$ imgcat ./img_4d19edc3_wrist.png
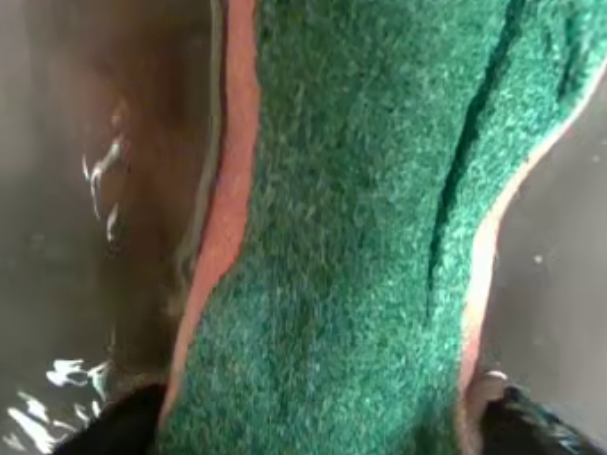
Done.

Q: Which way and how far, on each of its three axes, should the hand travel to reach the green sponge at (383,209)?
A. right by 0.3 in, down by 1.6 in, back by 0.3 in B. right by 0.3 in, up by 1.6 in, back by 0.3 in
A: B.
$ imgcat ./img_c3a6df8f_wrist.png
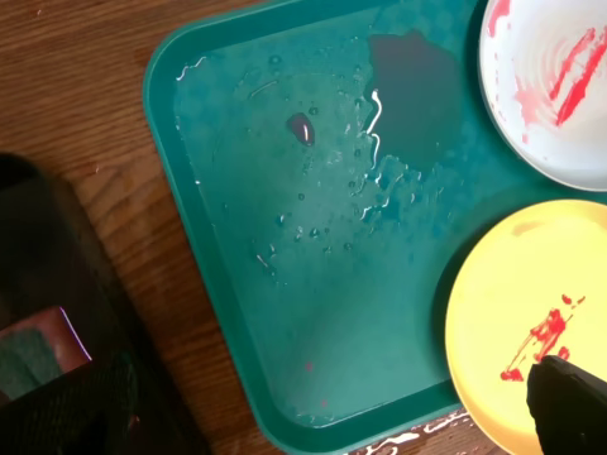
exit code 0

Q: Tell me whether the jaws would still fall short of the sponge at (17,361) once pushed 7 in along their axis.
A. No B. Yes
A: A.
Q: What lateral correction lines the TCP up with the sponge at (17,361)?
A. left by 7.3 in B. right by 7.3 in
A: A.
